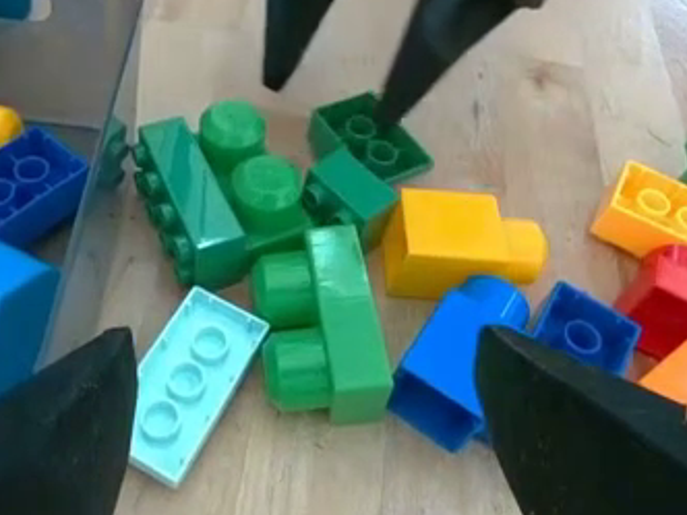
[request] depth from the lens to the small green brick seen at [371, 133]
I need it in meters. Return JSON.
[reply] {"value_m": 0.286}
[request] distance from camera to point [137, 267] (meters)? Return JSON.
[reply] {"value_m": 0.257}
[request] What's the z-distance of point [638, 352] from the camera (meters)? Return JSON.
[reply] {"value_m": 0.278}
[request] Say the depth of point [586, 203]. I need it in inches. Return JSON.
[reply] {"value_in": 12.7}
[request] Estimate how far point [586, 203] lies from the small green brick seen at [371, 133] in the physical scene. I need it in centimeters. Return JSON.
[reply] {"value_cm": 10.7}
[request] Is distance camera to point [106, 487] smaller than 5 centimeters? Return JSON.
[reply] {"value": false}
